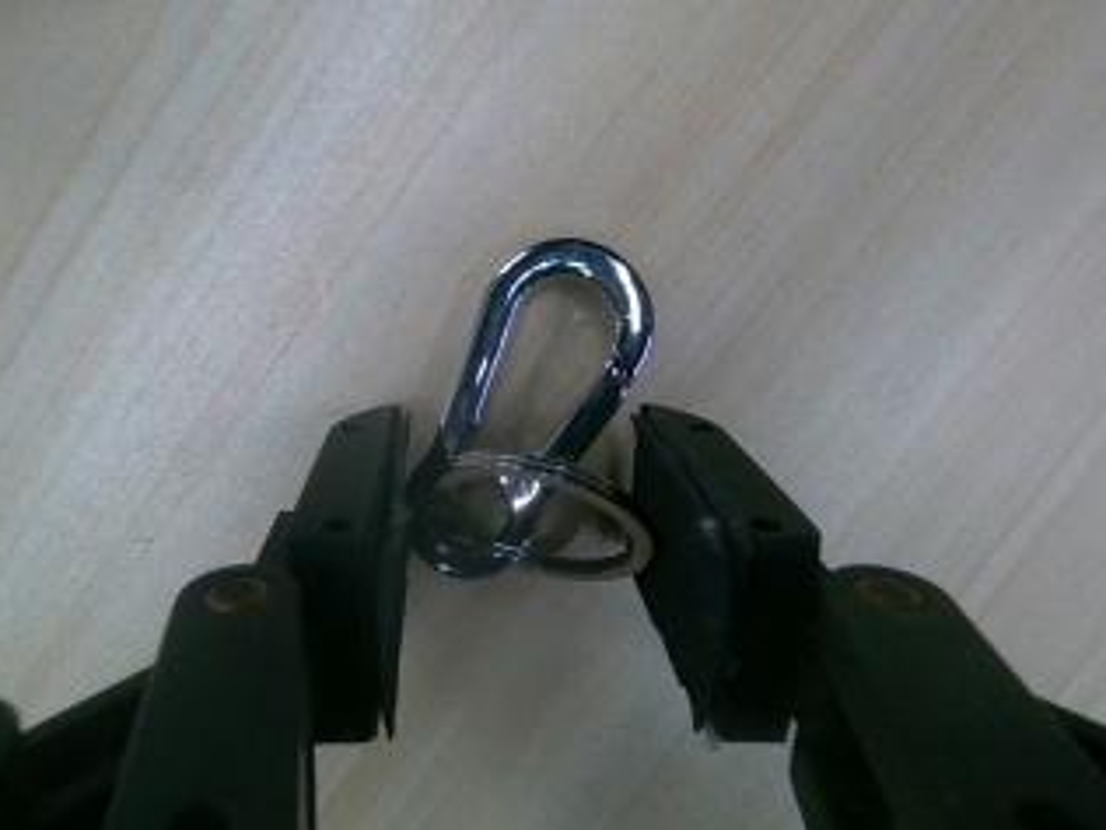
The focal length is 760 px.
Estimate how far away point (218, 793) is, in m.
0.048
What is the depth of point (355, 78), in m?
0.103
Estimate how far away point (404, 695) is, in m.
0.116
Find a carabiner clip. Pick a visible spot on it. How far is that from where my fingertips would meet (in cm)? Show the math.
Where the fingertips would meet: at (513, 471), depth ≈ 11.4 cm
Carabiner clip: at (470, 551), depth ≈ 9.3 cm
Ahead = object depth - fingertip depth = 9.3 - 11.4 = -2.1 cm
Right of the fingertips ≈ -0.7 cm
Down from the fingertips ≈ 0.8 cm
Total distance = sqrt(ahead^2 + right^2 + down^2) = sqrt((-2.1)^2 + (-0.7)^2 + 0.8^2) = 2.4 cm
